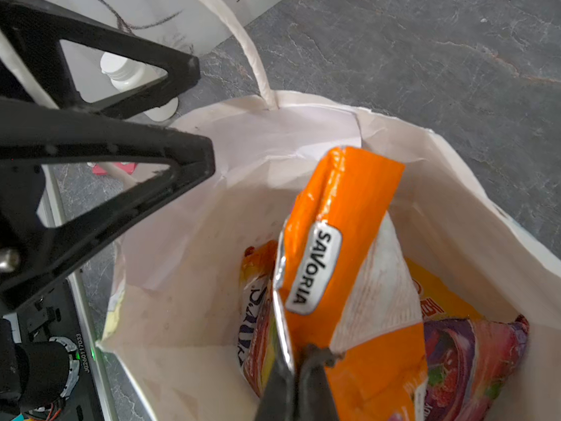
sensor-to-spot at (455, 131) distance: 15.0in
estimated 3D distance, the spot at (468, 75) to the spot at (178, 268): 15.6in
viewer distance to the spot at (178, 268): 7.1in
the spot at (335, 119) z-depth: 6.3in
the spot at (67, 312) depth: 17.6in
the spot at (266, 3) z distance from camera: 21.4in
